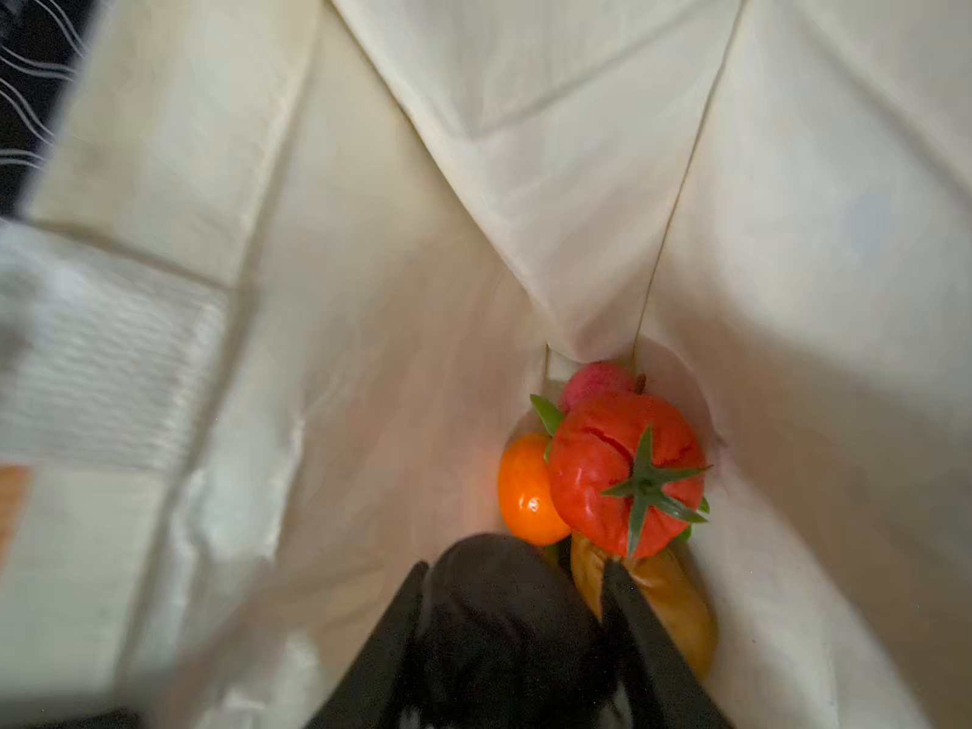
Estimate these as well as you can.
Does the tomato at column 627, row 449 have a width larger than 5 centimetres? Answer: yes
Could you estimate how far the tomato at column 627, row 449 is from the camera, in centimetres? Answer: ~19.3 centimetres
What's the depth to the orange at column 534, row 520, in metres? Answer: ~0.215 metres
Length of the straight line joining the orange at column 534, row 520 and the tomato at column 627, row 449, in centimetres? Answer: ~6.3 centimetres
